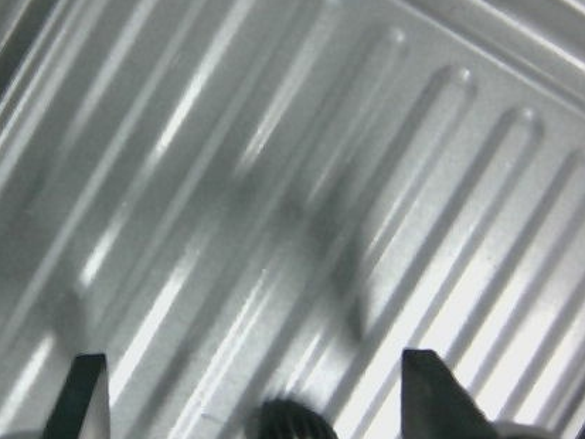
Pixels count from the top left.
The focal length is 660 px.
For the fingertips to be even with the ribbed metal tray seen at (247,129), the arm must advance 0.7cm.
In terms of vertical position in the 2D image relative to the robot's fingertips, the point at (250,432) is further down.
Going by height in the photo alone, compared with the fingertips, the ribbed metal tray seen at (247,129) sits higher.
